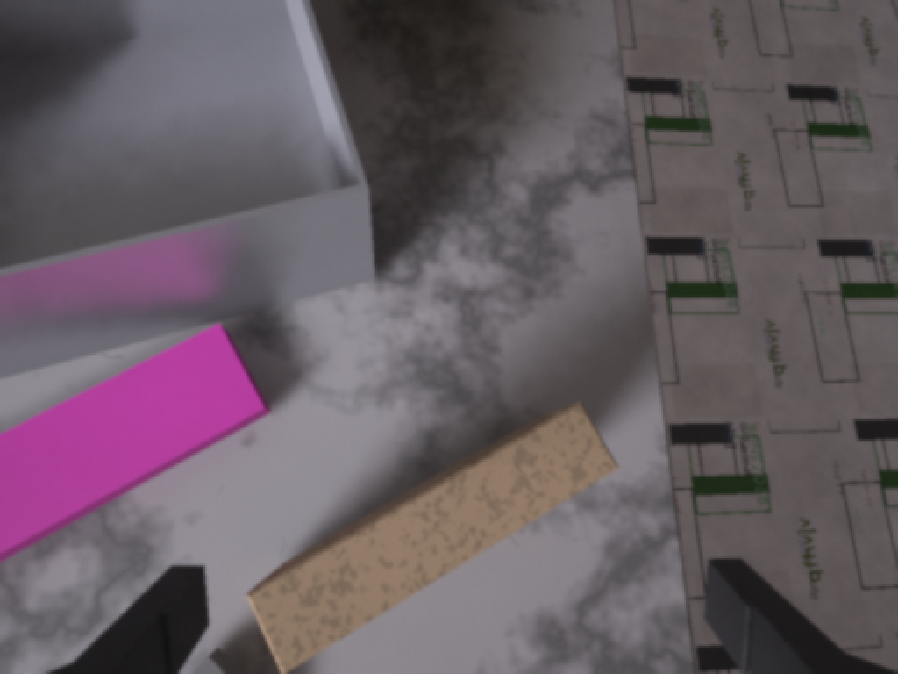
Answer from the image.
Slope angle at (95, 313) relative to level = 90 deg
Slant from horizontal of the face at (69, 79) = 0 deg
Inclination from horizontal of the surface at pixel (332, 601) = 0 deg
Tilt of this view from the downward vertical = 15 deg
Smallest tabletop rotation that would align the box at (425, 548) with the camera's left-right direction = 29 deg
